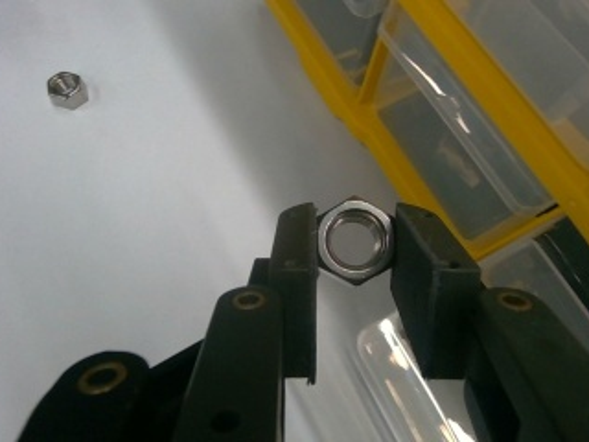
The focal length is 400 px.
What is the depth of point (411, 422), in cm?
22.2
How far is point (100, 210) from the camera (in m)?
0.25
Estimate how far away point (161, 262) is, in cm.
23.8
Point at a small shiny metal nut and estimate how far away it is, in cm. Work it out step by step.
Pixel: (67, 91)
Edges: (59, 75), (75, 108)
Span in pixels = sqrt((75 - 59)^2 + (108 - 75)^2) = 37 px
Real span: about 2.4 cm
Depth = focal length * real span / span in pixels = 400 * 2.4 / 37 = 25.9 cm
